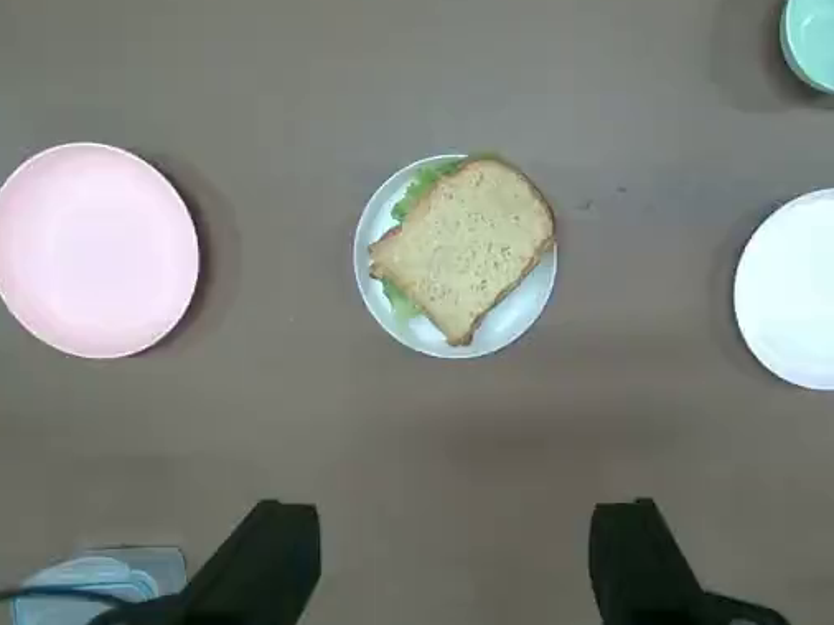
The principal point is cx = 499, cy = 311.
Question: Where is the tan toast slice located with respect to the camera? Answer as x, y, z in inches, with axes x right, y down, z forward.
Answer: [-0.7, -2.6, 20.8]

